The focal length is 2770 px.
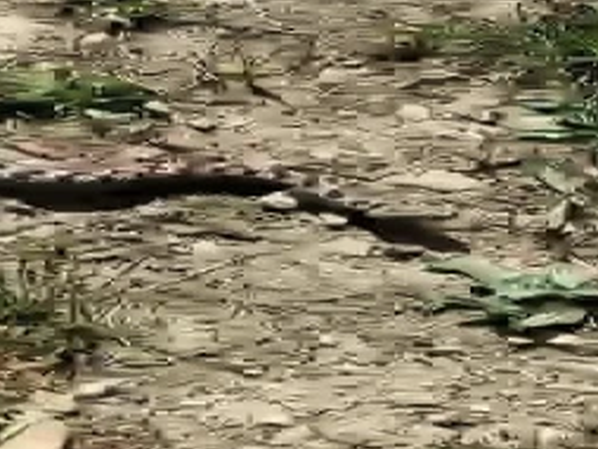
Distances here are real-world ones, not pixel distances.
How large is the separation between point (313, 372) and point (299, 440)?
0.72 feet

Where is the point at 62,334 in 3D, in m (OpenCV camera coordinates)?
(-0.33, 0.16, 3.91)

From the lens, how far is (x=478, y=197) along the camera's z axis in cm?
453

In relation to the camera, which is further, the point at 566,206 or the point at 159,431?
the point at 566,206

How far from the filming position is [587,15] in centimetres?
538

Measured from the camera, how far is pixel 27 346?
12.7 feet

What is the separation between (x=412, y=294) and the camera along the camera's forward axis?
4140 mm

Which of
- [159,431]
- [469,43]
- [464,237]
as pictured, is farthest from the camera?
[469,43]

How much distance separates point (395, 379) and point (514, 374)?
17cm

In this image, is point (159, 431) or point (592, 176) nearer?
point (159, 431)

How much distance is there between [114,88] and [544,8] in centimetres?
99

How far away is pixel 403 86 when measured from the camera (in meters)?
5.03

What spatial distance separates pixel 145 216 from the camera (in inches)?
173

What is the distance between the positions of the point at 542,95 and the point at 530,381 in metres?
1.21

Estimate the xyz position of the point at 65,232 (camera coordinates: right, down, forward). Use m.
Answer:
(-0.36, 0.01, 4.30)

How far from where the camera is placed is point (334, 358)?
392cm

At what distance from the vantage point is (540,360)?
12.9ft

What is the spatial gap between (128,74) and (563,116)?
31.4 inches

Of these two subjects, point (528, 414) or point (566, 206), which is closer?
point (528, 414)

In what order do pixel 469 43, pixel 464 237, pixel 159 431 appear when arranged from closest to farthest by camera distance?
1. pixel 159 431
2. pixel 464 237
3. pixel 469 43

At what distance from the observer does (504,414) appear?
3761mm

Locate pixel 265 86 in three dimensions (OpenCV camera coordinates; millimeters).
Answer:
(-60, -251, 5015)

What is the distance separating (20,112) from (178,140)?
0.30 m
